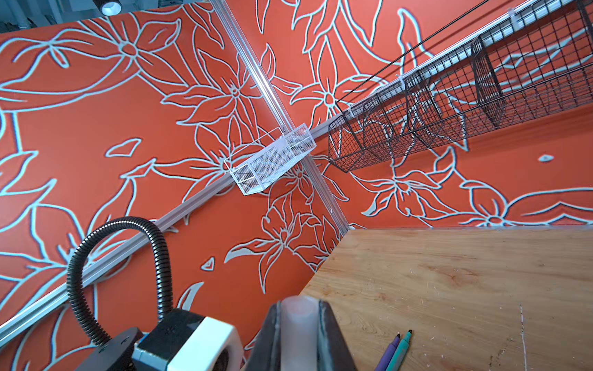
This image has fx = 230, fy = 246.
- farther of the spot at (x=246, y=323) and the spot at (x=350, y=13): the spot at (x=246, y=323)
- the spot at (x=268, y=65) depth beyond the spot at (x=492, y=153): 31.6 cm
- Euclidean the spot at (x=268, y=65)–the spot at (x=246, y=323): 80.3 cm
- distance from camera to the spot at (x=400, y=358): 42.2 cm
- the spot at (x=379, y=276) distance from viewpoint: 62.8 cm
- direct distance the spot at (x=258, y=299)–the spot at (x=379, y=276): 38.2 cm
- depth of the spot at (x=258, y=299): 74.5 cm
